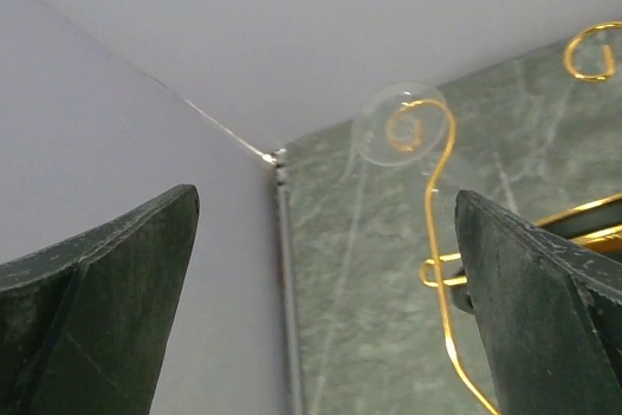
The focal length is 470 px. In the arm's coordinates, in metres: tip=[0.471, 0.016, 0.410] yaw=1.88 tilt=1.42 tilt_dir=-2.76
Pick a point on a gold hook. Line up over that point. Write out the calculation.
Gold hook: pixel (406, 147)
Going straight down, the gripper lands at: (443, 291)
Offset right in the image ≈ -0.015 m
Offset up in the image ≈ 0.098 m
Image right, in the arm's axes = (cos(yaw), sin(yaw)) = (cos(1.88), sin(1.88)) = (-0.304, 0.953)
Image up, in the arm's axes = (-sin(yaw), cos(yaw)) = (-0.953, -0.304)
Move = offset right * image right + offset up * image up = -0.015 * (-0.304, 0.953) + 0.098 * (-0.953, -0.304) = (-0.089, -0.044) m
Goal = tip + move = (0.471, 0.016) + (-0.089, -0.044) = (0.382, -0.028) m
Length of the move = sqrt((-0.089)^2 + (-0.044)^2) = 0.099 m
Lined up before moving (within 0.02 m)? 0.099 >= 0.02, so no
